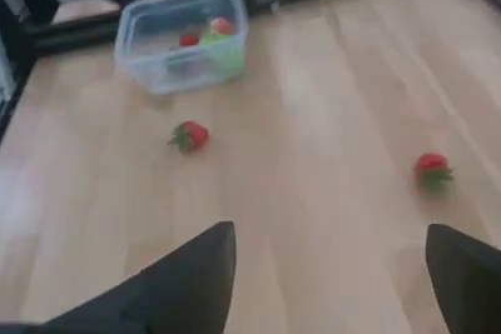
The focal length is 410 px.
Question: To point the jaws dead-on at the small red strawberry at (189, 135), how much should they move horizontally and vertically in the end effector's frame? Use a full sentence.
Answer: The alignment correction needed for the small red strawberry at (189, 135) in the gripper's own frame is 138 mm to the left and 66 mm down.

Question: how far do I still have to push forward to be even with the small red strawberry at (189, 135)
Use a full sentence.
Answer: The small red strawberry at (189, 135) lies ahead of the gripper tips, along the gripper axis, by 368 mm.

